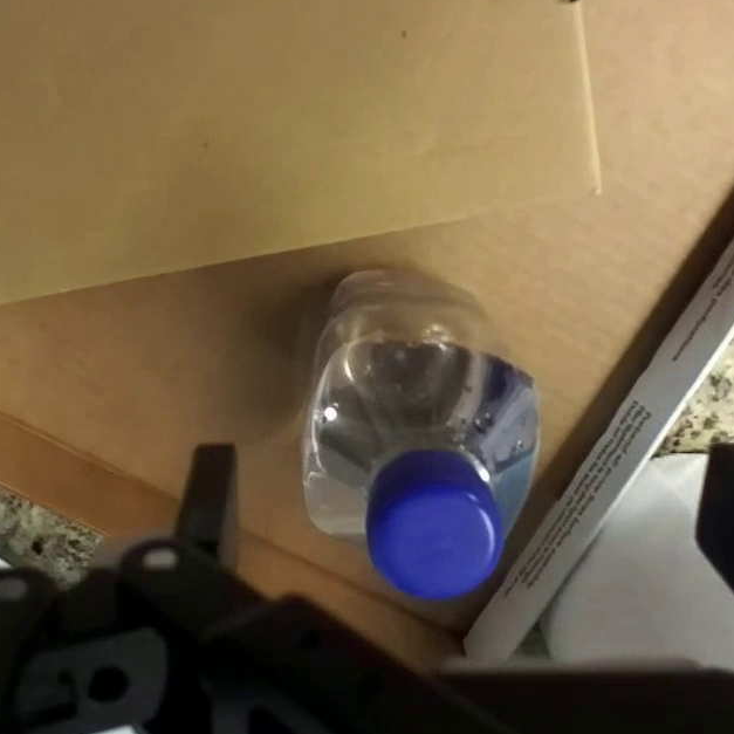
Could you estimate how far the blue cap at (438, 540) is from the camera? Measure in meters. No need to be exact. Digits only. 0.19
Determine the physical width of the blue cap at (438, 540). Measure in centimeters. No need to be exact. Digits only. 3
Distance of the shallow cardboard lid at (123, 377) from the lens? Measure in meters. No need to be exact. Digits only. 0.37
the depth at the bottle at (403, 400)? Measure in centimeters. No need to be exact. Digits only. 22
